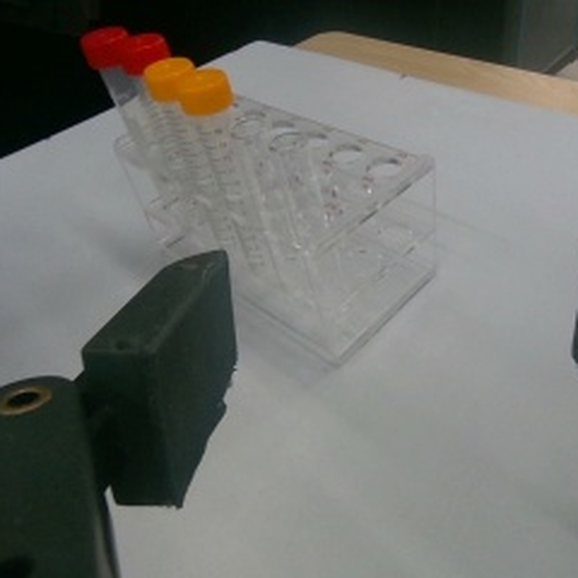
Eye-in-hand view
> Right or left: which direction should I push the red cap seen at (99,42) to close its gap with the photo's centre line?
right
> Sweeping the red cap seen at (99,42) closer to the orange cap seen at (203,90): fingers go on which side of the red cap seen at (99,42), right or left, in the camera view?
left
